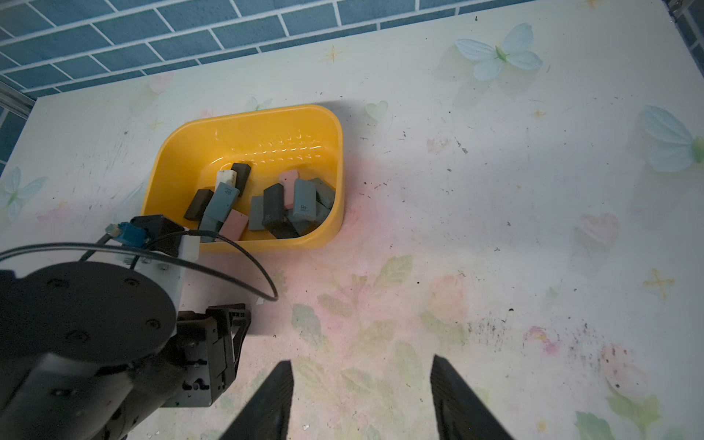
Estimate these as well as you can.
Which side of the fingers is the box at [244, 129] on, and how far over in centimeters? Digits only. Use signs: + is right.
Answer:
-15.2
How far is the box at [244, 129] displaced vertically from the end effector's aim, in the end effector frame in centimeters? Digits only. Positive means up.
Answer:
4.9
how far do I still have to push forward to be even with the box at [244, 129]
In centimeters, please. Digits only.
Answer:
29.1
